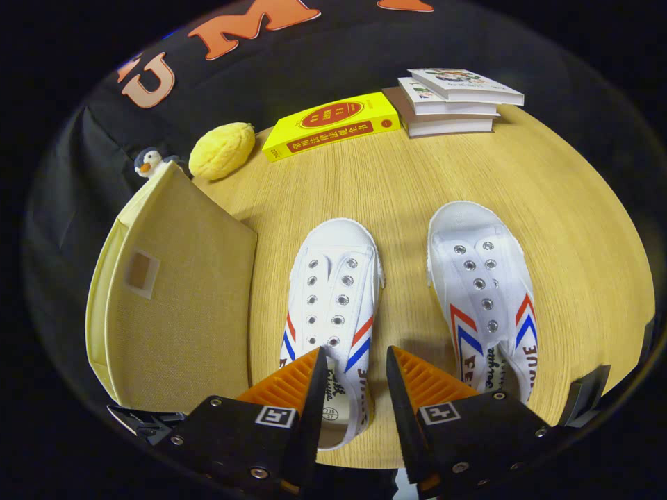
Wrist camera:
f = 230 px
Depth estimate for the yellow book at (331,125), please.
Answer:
36.0cm.
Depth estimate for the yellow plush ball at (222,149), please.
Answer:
40.5cm.
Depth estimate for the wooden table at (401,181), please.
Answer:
28.3cm.
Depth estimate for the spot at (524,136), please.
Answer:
25.2cm.
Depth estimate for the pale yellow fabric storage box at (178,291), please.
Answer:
17.0cm.
